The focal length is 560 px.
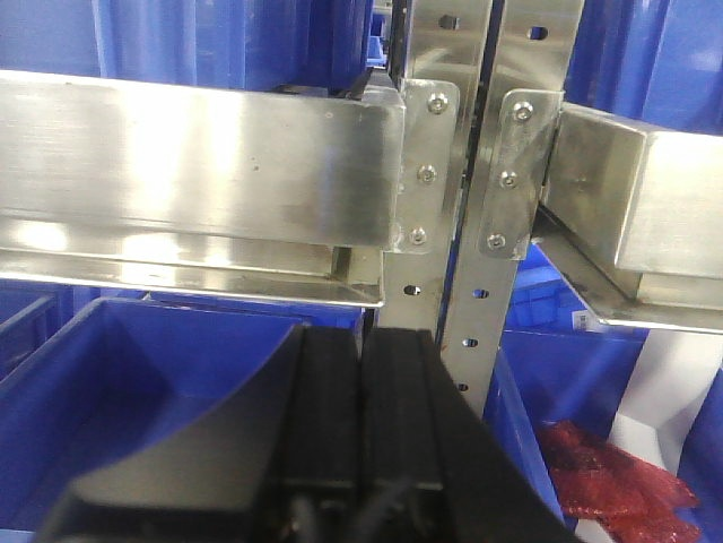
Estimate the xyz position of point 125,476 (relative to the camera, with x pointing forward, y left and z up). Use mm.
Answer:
(62, 24, -25)

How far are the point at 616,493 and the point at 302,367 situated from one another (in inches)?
33.98

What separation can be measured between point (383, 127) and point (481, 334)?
0.839 ft

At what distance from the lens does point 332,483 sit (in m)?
0.072

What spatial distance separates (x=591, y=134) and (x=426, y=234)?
126mm

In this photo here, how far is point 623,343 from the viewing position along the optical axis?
3.027 ft

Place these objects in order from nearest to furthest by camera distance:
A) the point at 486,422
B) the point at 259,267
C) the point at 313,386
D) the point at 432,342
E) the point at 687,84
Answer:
the point at 313,386
the point at 432,342
the point at 259,267
the point at 687,84
the point at 486,422

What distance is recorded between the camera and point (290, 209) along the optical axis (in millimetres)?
255

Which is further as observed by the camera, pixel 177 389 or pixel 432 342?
pixel 177 389

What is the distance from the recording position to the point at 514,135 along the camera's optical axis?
37.1cm

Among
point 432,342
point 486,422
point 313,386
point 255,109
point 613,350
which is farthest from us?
point 613,350

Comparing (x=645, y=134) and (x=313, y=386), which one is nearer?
(x=313, y=386)

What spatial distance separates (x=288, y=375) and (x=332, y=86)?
539mm

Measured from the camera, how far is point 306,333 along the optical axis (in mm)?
116

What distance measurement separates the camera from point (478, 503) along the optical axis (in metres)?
0.066

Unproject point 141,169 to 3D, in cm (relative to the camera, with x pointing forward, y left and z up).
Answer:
(24.8, 9.1, 3.5)

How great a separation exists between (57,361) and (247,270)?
0.650 metres

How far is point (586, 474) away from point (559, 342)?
20.1 centimetres

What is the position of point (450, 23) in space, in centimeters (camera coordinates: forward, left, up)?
(34.2, -6.2, 13.6)

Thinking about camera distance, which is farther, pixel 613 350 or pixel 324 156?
pixel 613 350

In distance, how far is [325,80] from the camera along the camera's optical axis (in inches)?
21.88

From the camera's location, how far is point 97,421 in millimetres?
878

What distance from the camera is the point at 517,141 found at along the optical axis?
0.373 meters
